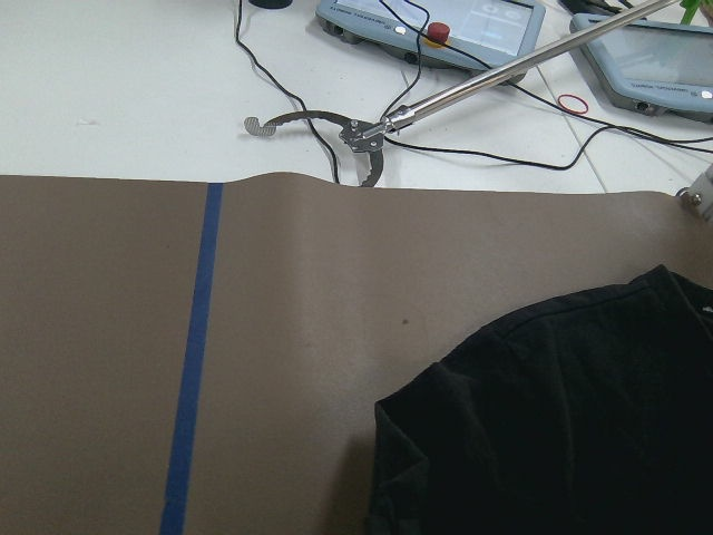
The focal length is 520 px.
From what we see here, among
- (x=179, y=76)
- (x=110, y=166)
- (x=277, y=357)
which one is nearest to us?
(x=277, y=357)

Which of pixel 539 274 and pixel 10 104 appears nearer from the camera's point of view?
pixel 539 274

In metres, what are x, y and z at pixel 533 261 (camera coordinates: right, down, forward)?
(0.121, -0.006, 0.356)

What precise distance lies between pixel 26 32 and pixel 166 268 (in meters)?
0.515

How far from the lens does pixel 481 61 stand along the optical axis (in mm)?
653

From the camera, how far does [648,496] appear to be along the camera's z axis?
25.9cm

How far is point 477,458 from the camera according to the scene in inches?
10.00

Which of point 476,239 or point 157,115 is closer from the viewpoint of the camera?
point 476,239

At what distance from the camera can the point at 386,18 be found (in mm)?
696

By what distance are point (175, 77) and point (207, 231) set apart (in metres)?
0.361

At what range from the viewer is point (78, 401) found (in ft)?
0.848

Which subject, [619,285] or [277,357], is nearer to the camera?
[277,357]

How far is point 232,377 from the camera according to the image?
276mm

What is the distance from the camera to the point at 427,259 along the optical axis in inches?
13.56

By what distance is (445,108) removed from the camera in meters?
0.639

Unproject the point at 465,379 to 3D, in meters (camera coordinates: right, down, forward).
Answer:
(0.060, 0.060, 0.286)

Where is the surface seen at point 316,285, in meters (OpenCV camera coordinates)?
(-0.025, 0.009, 0.319)

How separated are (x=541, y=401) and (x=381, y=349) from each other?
9.1 cm

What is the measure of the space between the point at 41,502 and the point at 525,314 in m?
0.270

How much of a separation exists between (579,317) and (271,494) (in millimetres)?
211

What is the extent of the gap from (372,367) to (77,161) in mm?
387

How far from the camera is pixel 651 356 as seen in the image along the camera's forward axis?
31.2cm

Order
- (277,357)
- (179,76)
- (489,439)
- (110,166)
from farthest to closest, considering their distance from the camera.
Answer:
(179,76)
(110,166)
(277,357)
(489,439)
